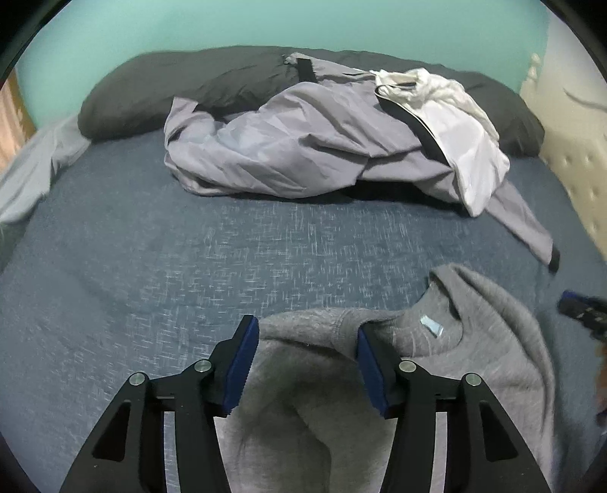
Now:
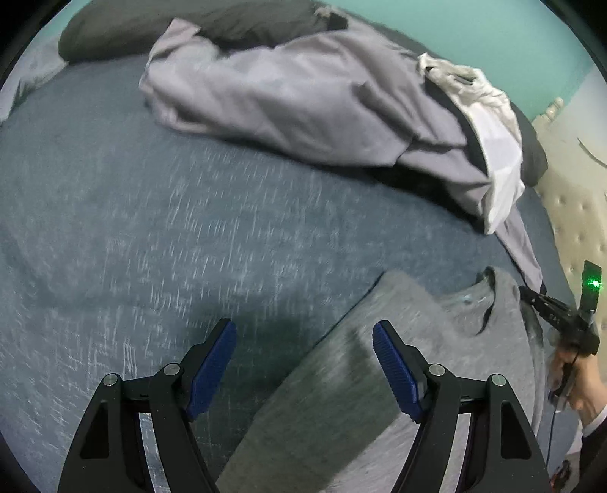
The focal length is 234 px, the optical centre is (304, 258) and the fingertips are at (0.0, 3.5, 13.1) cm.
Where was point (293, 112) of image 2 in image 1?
[267, 169]
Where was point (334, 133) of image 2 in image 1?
[299, 176]
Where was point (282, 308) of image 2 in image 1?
[279, 296]
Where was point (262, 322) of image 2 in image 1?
[266, 306]
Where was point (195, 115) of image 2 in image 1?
[210, 182]
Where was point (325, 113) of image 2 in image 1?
[287, 165]
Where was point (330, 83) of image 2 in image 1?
[286, 142]
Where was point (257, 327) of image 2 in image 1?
[262, 309]
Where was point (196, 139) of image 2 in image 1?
[215, 199]
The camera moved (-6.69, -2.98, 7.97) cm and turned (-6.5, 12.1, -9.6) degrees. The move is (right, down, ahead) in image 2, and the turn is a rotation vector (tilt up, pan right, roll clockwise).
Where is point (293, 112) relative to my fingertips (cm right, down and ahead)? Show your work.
Same point in image 1: (267, 169)
Lens distortion: noticeable, but triangulation still works here
With the camera's turn undone = (267, 169) rotated by (6.5, -12.1, 9.6) degrees = (230, 121)
Disparity in x = 230 - 293 = -63 px
Pixels from centre = 230 - 304 = -74 px
Depth = (focal length * move right - pixels from centre * move ahead) / disparity = (234 * (-6.69) - (-74) * 7.97) / (-63) = (-1565.46 - (-589.78)) / (-63) = -975.68 / (-63) = 15.5 cm
Right of the camera: about -0.9 cm
Down from the camera: about -11.3 cm
Offset = (right, down, depth) - fingertips = (-0.9, -11.3, 15.5) - (0.0, 3.5, 13.1) = (-0.9, -14.8, 2.4) cm
Between the fingers? no
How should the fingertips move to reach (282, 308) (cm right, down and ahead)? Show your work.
Same point in image 1: (279, 296)
Lens distortion: small
With the camera's turn undone = (279, 296) rotated by (6.5, -12.1, 9.6) degrees = (224, 261)
Disparity in x = 224 - 282 = -58 px
Pixels from centre = 224 - 304 = -80 px
Depth = (focal length * move right - pixels from centre * move ahead) / disparity = (234 * (-6.69) - (-80) * 7.97) / (-58) = (-1565.46 - (-637.6)) / (-58) = -927.86 / (-58) = 16.0 cm
Right of the camera = (x - centre x) * depth / focal length = (282 - 304) * 16.0 / 234 = -1.5 cm
Down from the camera = (y - centre y) * depth / focal length = (308 - 258) * 16.0 / 234 = 3.4 cm
Offset = (right, down, depth) - fingertips = (-1.5, 3.4, 16.0) - (0.0, 3.5, 13.1) = (-1.5, -0.1, 2.9) cm
Between the fingers? no
